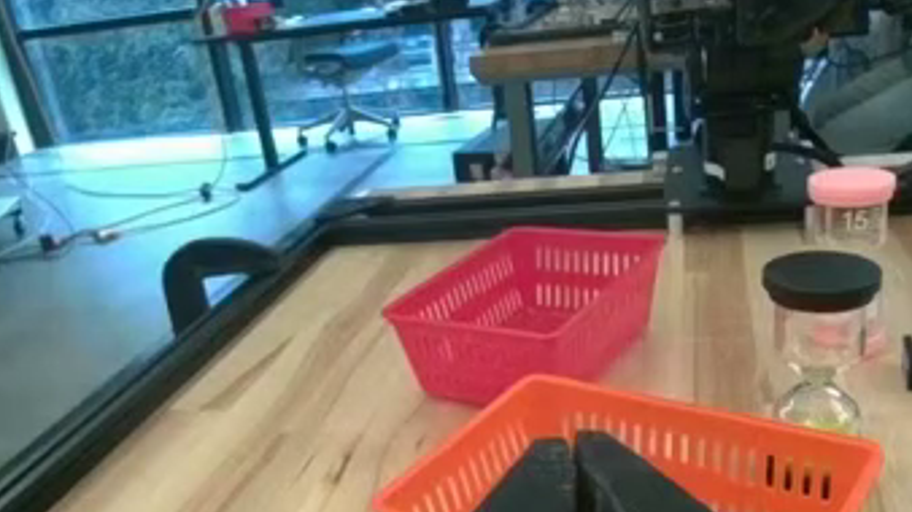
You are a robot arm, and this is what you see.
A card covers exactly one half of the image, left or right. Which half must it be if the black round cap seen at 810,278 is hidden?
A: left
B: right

B

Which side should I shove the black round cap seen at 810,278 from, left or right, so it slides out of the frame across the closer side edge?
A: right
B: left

B

